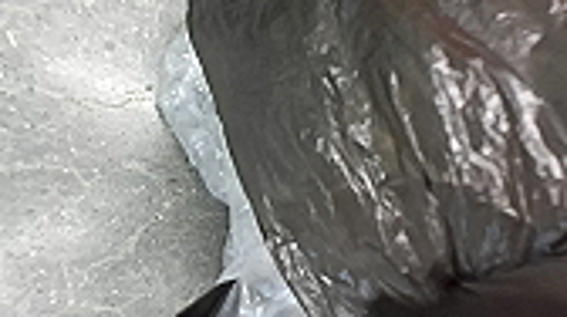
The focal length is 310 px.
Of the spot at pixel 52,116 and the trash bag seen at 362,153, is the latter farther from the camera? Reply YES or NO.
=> NO.
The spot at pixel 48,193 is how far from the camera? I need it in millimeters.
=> 180 millimeters.
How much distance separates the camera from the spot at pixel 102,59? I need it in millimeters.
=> 202 millimeters.
